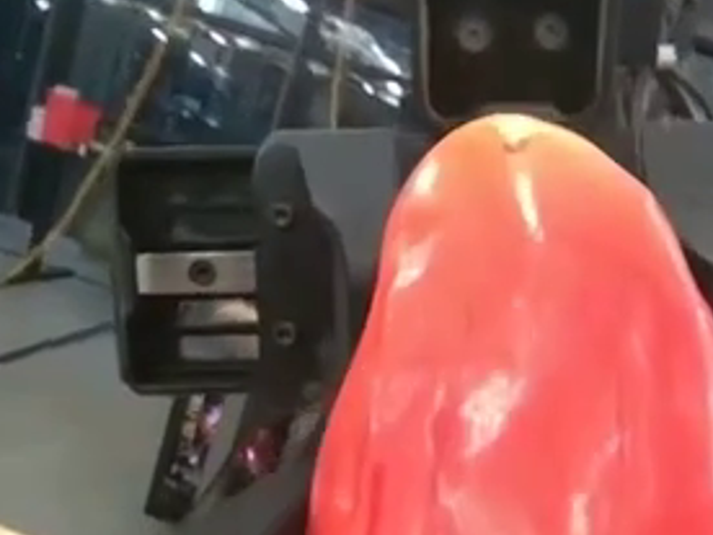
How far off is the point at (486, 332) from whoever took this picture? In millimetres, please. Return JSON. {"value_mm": 88}
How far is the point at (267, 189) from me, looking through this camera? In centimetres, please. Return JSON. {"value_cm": 18.8}
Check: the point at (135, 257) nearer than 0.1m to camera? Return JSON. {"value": false}
